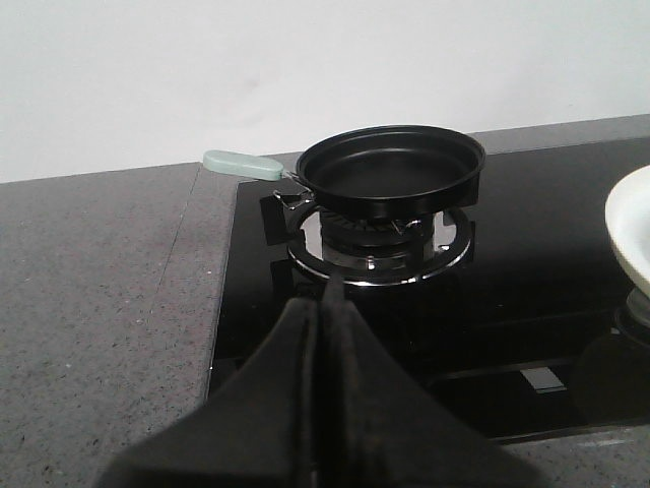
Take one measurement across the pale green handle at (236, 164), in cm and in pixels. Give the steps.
True size ≈ 6.2 cm
Opposite edges: (204, 159), (282, 171)
Size in pixels = √((282 - 204)² + (171 - 159)²) = 79 px
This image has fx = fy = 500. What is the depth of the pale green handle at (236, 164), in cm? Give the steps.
Distance from the camera = focal length · true size / size in pixels = 500 · 6.2 / 79 = 39.2 cm
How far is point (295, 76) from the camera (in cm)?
68.7
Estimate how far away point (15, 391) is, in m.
0.355
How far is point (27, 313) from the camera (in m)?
0.435
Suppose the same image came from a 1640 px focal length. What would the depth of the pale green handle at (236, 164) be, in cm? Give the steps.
Distance from the camera = focal length · true size / size in pixels = 1640 · 6.2 / 79 = 128.7 cm
